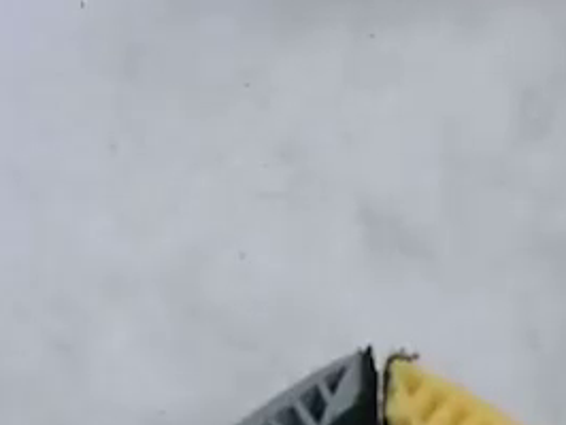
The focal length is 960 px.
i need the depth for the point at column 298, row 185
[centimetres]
It's roughly 18.8 centimetres from the lens.
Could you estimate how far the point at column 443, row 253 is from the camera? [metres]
Around 0.172 metres.
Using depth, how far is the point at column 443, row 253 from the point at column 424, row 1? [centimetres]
approx 5.6 centimetres
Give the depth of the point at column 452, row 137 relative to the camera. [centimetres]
Maybe 18.1 centimetres.
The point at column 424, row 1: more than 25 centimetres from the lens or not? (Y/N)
N
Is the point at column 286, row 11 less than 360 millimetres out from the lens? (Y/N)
Y
